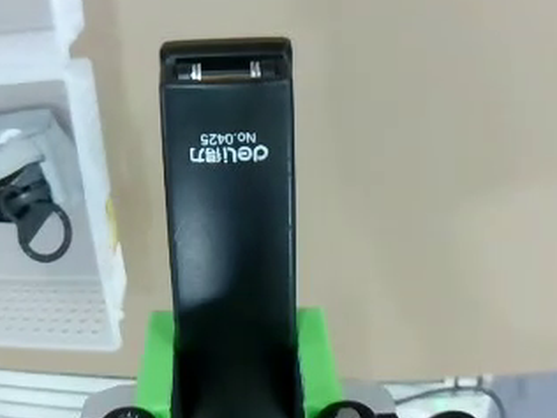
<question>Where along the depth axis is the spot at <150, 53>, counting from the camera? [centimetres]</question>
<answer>42.9 cm</answer>
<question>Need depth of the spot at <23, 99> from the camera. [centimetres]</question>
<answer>44.4 cm</answer>
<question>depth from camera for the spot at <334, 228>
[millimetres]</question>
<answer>493 mm</answer>
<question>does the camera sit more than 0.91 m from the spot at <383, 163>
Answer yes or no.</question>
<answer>No</answer>
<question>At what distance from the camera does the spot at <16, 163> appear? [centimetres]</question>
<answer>39.2 cm</answer>
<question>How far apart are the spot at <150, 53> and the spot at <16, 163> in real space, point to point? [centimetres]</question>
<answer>11.9 cm</answer>
